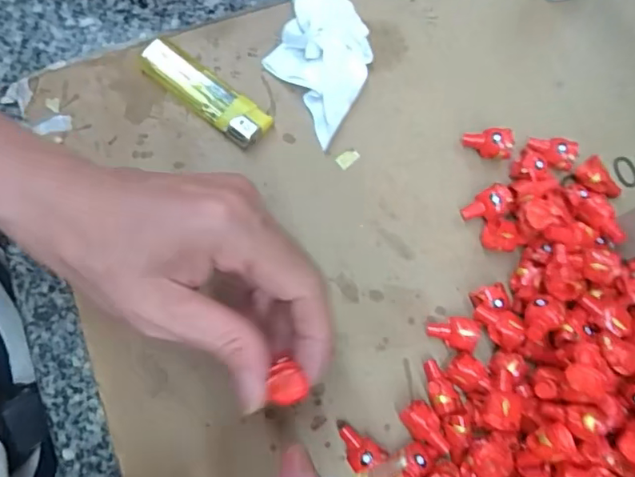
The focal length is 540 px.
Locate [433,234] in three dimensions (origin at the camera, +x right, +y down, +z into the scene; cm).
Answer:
(6.2, -0.2, 28.8)

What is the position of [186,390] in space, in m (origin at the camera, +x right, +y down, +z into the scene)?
(-0.065, 0.075, 0.267)

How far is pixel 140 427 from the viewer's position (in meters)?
0.262

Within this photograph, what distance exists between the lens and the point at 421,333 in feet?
0.903

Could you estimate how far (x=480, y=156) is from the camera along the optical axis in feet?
0.974

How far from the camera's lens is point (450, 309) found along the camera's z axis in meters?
0.279

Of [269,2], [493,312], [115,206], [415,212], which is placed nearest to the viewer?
[115,206]

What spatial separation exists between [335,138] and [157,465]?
188 mm

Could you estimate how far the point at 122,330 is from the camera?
0.875 ft

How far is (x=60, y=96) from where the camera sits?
0.299 metres

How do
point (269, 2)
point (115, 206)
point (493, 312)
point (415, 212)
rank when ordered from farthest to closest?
point (269, 2), point (415, 212), point (493, 312), point (115, 206)

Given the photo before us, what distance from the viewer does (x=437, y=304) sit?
0.914 feet

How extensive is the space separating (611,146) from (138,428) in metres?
0.294

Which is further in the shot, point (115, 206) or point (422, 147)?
point (422, 147)

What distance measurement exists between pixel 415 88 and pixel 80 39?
0.647 ft

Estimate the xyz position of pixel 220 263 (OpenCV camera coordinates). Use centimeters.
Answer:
(-3.4, 0.9, 18.7)

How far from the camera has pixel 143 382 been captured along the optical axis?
0.266m

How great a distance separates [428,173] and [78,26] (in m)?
0.221

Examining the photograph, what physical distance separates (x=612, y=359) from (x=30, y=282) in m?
0.288

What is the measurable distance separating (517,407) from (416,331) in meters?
0.059

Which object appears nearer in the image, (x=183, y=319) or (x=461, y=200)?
(x=183, y=319)

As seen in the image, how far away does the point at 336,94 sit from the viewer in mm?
293
